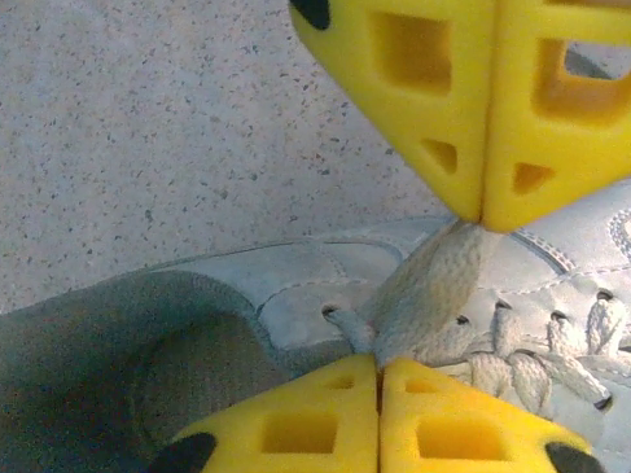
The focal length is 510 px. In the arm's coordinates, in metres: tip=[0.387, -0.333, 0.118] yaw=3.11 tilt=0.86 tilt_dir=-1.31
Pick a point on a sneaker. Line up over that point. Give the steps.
Sneaker: at (626, 318)
Spot straight below the gripper: (471, 388)
Error right in the image: about 0.047 m
Error up in the image: about 0.015 m
Image right, in the arm's axes = (cos(yaw), sin(yaw)) = (cos(3.11), sin(3.11)) = (-1.000, 0.032)
Image up, in the arm's axes = (-sin(yaw), cos(yaw)) = (-0.032, -1.000)
Move = error right * image right + error up * image up = 0.047 * (-1.000, 0.032) + 0.015 * (-0.032, -1.000) = (-0.047, -0.013) m
New position = tip + move = (0.387, -0.333) + (-0.047, -0.013) = (0.340, -0.346) m
Length of the move = sqrt((-0.047)^2 + (-0.013)^2) = 0.049 m
Already lined up (within 0.02 m)? 0.049 >= 0.02, so no
